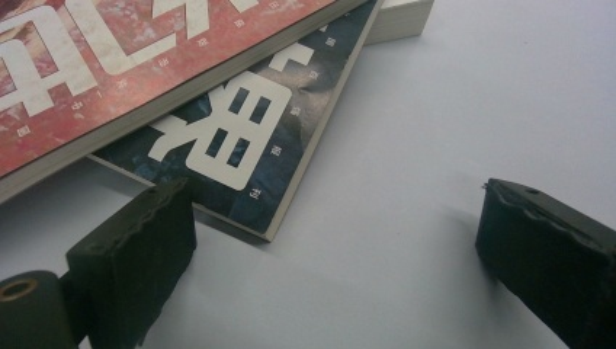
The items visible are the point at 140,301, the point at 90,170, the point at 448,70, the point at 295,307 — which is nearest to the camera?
the point at 140,301

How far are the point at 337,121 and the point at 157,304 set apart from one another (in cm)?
8.4

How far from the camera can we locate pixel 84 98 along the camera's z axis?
0.292 ft

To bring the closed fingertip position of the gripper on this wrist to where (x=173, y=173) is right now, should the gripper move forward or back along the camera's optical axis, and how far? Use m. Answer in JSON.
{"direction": "back", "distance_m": 0.018}

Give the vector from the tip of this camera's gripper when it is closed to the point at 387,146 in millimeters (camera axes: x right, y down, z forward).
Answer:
(20, -17, 3)

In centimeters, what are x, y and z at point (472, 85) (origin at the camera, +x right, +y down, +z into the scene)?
(6.8, -3.6, 12.9)

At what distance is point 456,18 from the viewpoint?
0.485 feet

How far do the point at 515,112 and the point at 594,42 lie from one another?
0.060 metres

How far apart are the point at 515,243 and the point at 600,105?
0.095 m

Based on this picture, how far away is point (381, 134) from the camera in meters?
0.117

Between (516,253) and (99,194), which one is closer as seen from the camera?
(516,253)

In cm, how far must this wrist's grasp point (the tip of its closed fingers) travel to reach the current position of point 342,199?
0.8

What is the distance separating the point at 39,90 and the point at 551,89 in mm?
180

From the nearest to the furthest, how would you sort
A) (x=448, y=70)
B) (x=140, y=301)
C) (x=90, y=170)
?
(x=140, y=301)
(x=90, y=170)
(x=448, y=70)

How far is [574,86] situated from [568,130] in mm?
24

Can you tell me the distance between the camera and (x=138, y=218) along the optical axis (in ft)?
0.210

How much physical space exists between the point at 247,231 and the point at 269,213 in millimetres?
14

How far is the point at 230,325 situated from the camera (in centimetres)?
8.8

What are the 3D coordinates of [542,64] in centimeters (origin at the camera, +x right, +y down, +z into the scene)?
(10.1, -4.7, 13.4)

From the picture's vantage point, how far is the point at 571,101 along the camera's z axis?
12.5cm

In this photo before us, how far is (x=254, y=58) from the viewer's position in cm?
10.1

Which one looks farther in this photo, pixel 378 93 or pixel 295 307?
pixel 378 93

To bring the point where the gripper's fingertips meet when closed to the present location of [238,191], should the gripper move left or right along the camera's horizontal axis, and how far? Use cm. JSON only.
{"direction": "left", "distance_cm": 2.9}

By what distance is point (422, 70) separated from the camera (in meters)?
0.132

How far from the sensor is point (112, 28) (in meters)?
0.098

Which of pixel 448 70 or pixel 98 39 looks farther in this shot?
pixel 448 70

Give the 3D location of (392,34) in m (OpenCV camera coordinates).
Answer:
(0.037, -0.061, 0.137)
